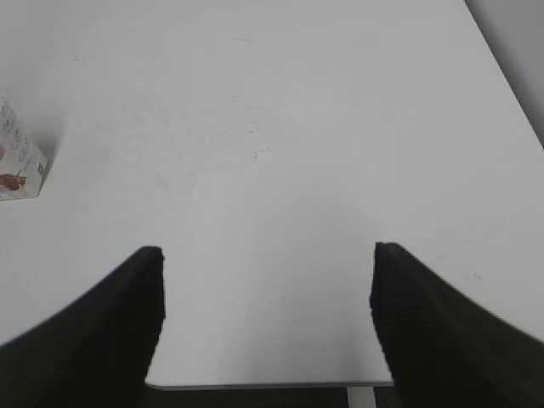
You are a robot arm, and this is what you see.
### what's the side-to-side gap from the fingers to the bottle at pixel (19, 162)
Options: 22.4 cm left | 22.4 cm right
22.4 cm left

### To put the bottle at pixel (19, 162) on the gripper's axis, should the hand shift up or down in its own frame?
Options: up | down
down

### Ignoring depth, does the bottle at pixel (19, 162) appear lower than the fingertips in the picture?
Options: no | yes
no

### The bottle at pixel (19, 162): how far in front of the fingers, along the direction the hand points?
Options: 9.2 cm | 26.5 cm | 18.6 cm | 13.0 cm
26.5 cm

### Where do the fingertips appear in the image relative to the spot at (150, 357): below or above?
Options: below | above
above

